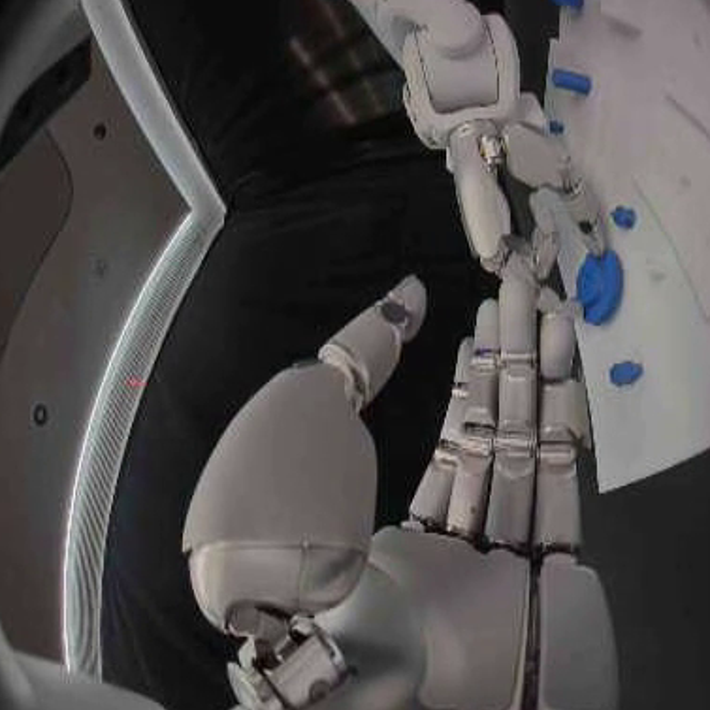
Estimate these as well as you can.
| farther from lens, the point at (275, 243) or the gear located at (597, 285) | point at (275, 243) |
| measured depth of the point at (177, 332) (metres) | 1.324 |
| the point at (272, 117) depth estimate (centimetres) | 120.4 |
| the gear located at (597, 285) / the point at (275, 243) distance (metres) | 1.349 |
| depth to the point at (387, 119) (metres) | 1.110 |
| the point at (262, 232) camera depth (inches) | 54.8 |
